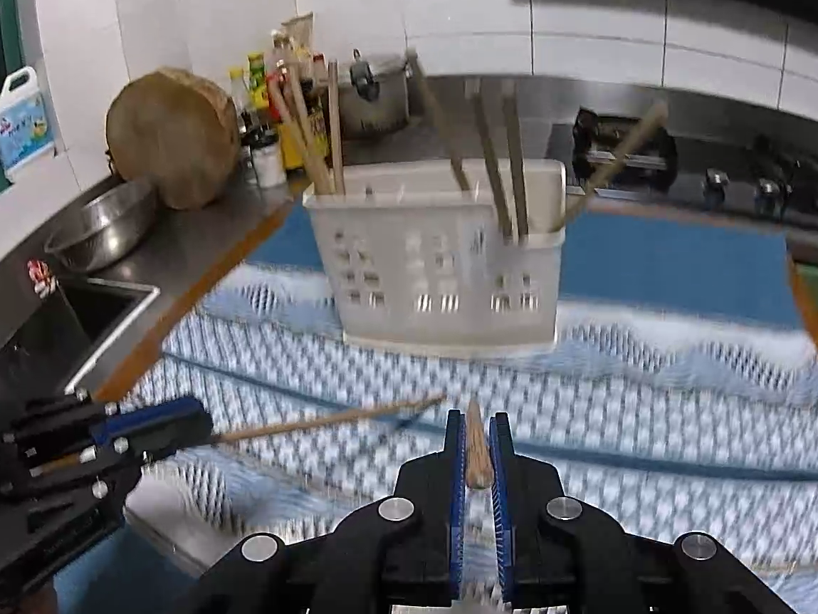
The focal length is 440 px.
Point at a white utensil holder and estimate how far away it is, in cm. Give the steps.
Location: (419, 263)
Edge pixels: (321, 258), (560, 258)
Span in pixels = 560 - 321 = 239 px
True span ≈ 18.6 cm
Depth = focal length × true span / span in pixels = 440 × 18.6 / 239 = 34.2 cm
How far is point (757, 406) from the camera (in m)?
0.296
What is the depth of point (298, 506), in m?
0.268
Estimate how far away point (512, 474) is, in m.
0.093
